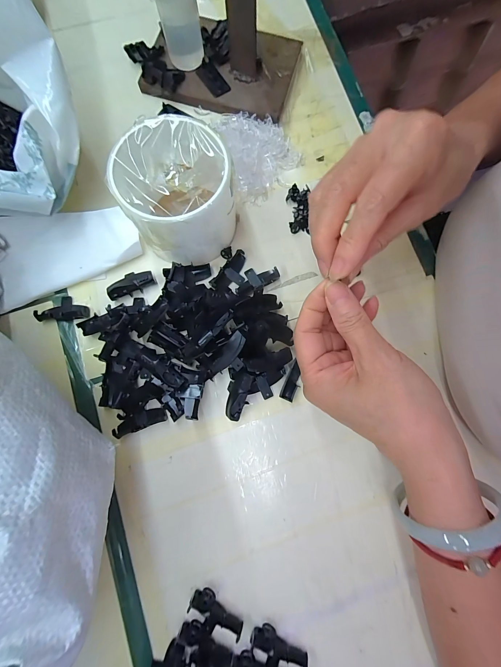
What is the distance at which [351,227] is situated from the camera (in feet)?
0.502

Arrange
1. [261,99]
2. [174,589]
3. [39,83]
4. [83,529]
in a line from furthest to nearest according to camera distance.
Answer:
1. [261,99]
2. [174,589]
3. [39,83]
4. [83,529]

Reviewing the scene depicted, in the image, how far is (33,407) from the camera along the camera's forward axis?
0.141m

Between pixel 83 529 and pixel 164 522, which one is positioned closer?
pixel 83 529

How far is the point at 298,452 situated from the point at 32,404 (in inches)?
7.35

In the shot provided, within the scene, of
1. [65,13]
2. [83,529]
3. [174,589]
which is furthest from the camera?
[65,13]

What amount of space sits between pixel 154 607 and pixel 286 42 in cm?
53.5

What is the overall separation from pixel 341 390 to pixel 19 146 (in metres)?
0.278

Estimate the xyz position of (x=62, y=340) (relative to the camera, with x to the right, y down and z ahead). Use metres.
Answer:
(-0.165, 0.006, 0.238)

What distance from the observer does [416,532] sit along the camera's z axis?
155mm

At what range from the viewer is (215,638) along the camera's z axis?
0.199 metres

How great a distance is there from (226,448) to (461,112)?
321 mm

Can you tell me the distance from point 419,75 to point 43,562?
980 millimetres

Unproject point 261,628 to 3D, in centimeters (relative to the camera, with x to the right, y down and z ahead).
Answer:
(0.8, 21.7, 19.9)

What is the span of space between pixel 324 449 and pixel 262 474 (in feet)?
0.181

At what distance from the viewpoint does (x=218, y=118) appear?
276 mm

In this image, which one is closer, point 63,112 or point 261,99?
point 63,112

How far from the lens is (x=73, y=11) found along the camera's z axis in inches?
11.90

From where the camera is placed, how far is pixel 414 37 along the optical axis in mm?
519

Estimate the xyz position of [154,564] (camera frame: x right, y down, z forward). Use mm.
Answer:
(-75, 180, 211)

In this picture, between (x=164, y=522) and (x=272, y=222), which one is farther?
(x=272, y=222)

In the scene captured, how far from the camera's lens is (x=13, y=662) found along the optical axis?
4.35 inches

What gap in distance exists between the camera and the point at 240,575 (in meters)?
0.206
